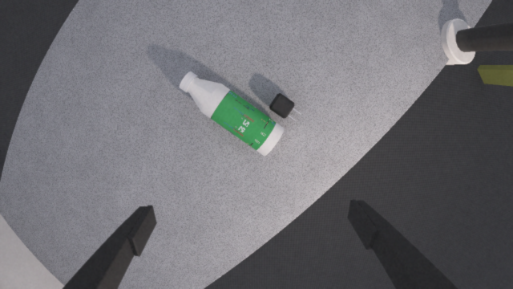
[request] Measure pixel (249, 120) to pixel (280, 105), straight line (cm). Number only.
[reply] 5
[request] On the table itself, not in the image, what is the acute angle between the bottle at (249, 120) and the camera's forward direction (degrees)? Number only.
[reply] 57
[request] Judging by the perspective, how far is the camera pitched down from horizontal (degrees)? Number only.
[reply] 76
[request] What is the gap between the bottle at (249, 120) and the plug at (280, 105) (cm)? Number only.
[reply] 1
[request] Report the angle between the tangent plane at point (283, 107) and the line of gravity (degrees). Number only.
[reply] 89
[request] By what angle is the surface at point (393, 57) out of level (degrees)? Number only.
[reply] 0
